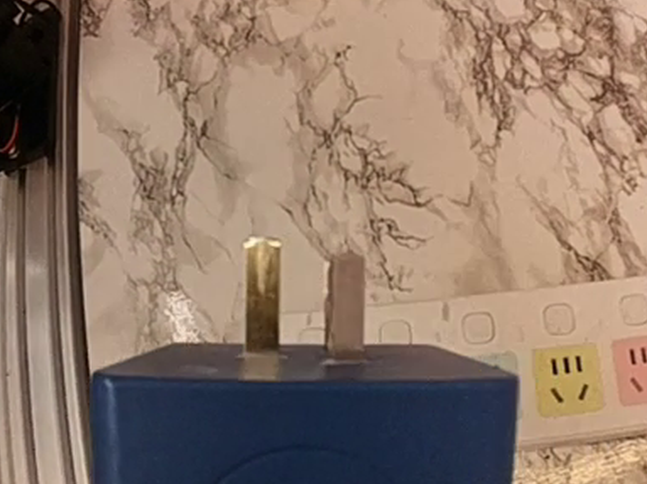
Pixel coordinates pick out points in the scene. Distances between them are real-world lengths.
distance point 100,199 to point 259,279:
13.3 inches
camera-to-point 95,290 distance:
14.5 inches
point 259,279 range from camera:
4.0 inches
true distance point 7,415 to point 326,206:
10.0 inches
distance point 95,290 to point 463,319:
9.4 inches
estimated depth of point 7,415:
13.4 inches
